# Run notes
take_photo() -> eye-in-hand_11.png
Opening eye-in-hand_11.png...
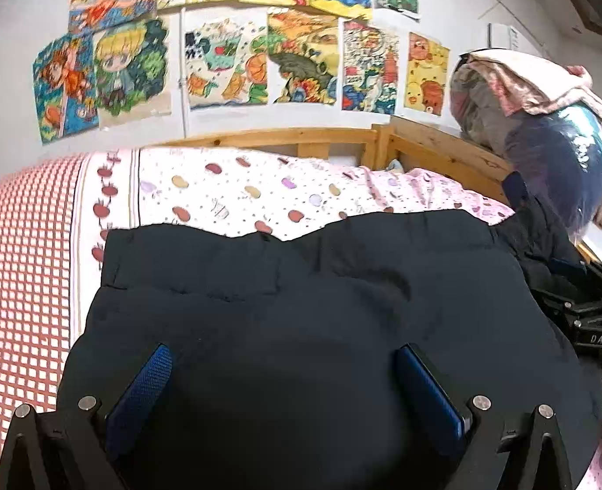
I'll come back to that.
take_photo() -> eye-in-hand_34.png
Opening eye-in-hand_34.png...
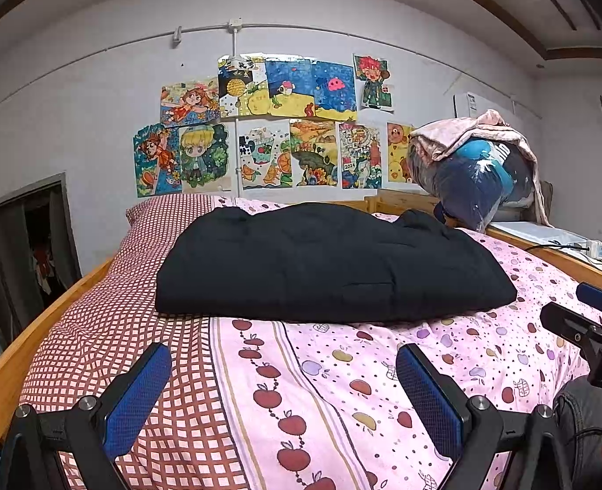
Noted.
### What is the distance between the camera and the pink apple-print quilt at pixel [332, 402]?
7.0in

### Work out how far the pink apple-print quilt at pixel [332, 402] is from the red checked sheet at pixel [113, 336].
9.1in

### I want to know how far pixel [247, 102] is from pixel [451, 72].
60.2in

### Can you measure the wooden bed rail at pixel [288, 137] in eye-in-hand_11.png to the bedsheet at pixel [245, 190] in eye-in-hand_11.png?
24.9in

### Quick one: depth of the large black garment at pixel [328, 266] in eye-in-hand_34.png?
11.6in

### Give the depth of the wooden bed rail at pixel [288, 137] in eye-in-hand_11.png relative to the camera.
34.1in

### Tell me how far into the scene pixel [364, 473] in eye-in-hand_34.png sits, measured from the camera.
4.8in

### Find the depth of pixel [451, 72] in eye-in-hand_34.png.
58.4in

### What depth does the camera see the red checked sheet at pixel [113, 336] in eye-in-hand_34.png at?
8.9in

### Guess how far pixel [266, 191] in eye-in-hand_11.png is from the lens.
12.6in

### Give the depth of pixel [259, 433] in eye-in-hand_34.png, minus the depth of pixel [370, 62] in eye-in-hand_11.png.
-28.0in

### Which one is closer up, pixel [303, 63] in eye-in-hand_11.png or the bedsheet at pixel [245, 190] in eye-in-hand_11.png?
the bedsheet at pixel [245, 190] in eye-in-hand_11.png

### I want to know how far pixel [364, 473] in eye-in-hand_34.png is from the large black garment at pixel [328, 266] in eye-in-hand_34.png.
8.3in

